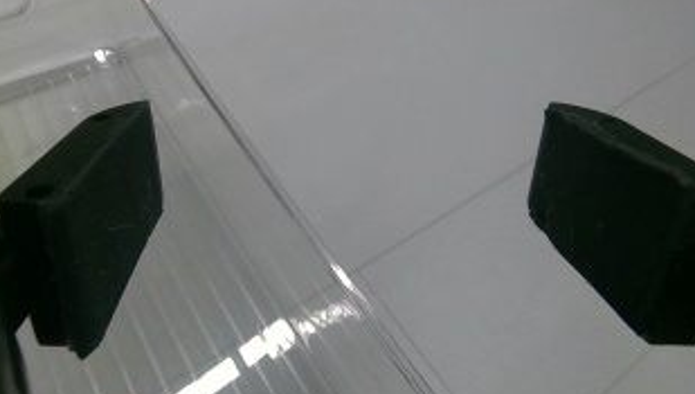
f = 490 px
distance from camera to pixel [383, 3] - 32 centimeters
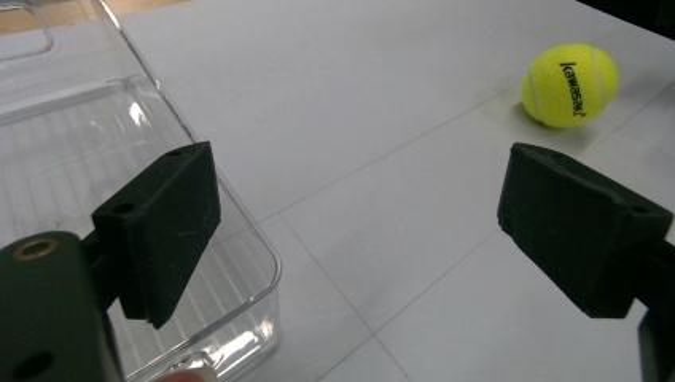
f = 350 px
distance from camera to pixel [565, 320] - 19 centimeters
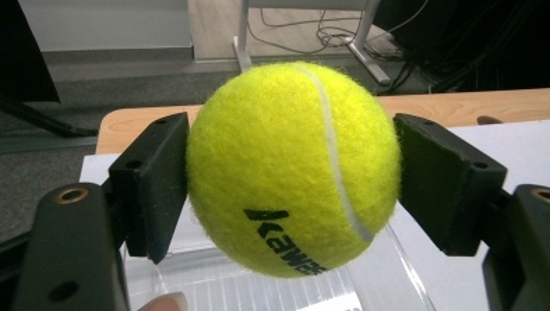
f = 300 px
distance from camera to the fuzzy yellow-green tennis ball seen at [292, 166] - 8 centimeters
